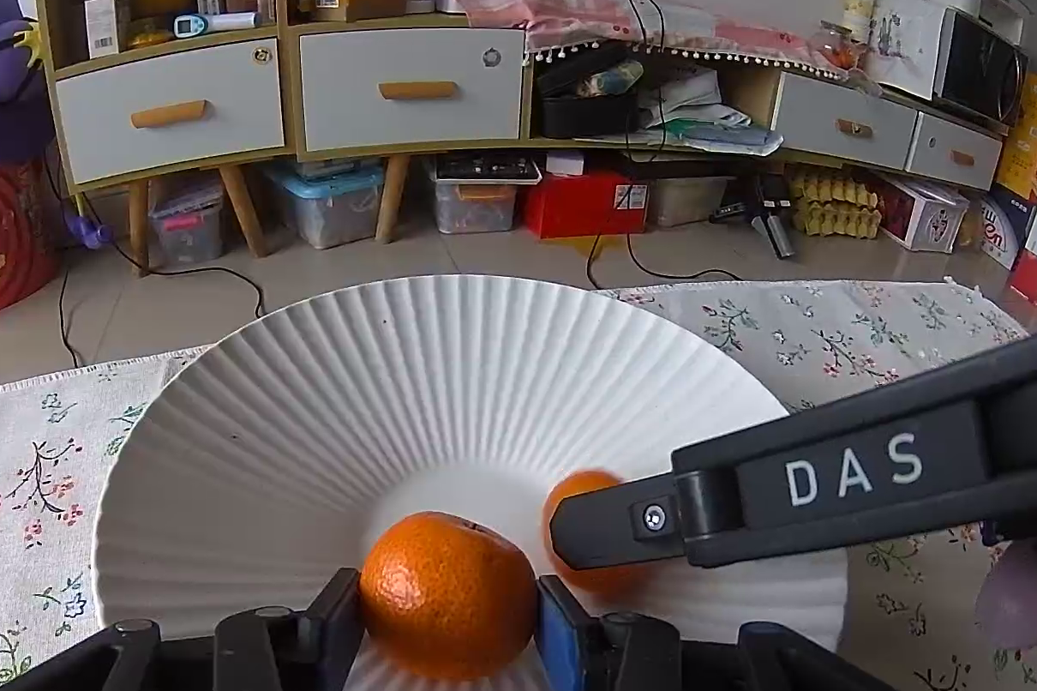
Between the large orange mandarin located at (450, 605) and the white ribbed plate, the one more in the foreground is the large orange mandarin.
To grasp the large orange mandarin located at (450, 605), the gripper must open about 39 mm.
